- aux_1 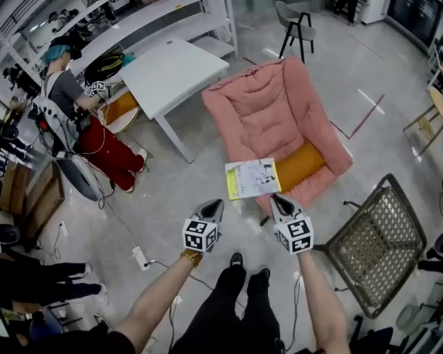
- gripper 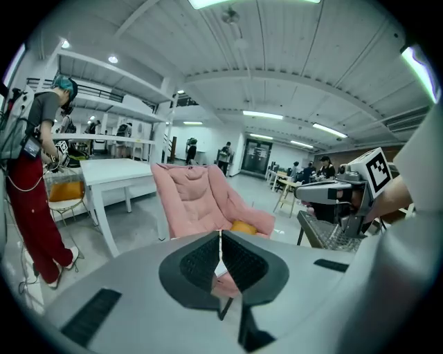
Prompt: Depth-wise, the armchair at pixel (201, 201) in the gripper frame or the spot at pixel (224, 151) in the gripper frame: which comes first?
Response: Between the armchair at pixel (201, 201) in the gripper frame and the spot at pixel (224, 151) in the gripper frame, the lens is nearest to the armchair at pixel (201, 201) in the gripper frame.

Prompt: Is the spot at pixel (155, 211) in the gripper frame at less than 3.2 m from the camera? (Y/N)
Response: Y

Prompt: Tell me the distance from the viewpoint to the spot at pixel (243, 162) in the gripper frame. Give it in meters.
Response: The distance between the lens and the spot at pixel (243, 162) in the gripper frame is 5.61 m.

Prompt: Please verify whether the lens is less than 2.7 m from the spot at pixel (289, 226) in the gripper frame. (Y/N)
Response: Y

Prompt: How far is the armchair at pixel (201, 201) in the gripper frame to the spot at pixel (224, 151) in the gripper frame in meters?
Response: The straight-line distance between the armchair at pixel (201, 201) in the gripper frame and the spot at pixel (224, 151) in the gripper frame is 3.80 m.

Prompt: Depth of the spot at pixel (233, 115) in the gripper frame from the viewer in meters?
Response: The estimated depth of the spot at pixel (233, 115) in the gripper frame from the camera is 3.86 m.

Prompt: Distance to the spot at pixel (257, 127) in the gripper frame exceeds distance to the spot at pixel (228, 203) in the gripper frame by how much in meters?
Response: Taking the spot at pixel (228, 203) in the gripper frame as the reference, the spot at pixel (257, 127) in the gripper frame is farther away by 4.31 m.

